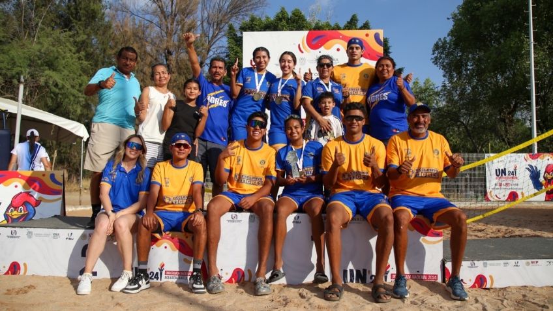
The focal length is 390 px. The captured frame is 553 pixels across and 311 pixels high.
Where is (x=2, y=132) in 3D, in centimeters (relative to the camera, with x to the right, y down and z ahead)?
(-567, -47, 806)

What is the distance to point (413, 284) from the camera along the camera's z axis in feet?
13.8

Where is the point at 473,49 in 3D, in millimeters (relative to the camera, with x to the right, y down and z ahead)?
(11363, -6085, 22453)

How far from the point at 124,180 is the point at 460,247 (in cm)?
374

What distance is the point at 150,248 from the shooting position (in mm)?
4359

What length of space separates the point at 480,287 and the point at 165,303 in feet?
11.0

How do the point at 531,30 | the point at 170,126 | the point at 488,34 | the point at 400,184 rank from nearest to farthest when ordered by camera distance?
1. the point at 400,184
2. the point at 170,126
3. the point at 531,30
4. the point at 488,34

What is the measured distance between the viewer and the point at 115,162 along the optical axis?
455cm

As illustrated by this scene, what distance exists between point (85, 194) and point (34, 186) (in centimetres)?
1195

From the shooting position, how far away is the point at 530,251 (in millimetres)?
4715

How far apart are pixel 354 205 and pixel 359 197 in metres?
0.12

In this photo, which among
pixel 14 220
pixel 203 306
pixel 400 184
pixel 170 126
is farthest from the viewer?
pixel 14 220

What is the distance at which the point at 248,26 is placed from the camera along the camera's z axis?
26688 millimetres

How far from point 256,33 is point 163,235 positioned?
7.92 m

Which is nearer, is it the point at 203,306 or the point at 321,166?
the point at 203,306

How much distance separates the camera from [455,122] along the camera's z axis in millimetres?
25031

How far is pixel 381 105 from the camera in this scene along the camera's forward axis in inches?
206

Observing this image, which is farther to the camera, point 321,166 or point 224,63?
point 224,63

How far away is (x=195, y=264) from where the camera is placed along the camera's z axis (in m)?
4.11

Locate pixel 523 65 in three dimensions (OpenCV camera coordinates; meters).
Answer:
(11.85, -4.31, 18.67)

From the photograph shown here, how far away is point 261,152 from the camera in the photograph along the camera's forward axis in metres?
4.68

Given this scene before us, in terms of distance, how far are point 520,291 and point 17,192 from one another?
713 centimetres

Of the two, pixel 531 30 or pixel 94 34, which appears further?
pixel 94 34
